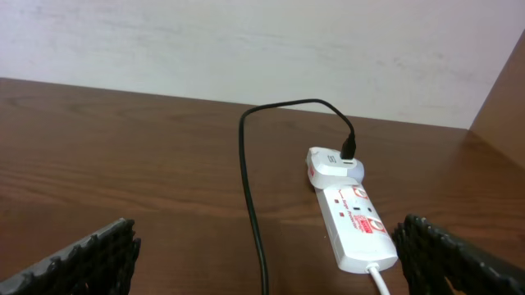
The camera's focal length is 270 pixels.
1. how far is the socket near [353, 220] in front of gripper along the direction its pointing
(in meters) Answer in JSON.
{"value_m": 0.166}
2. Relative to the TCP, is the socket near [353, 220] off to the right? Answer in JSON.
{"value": true}
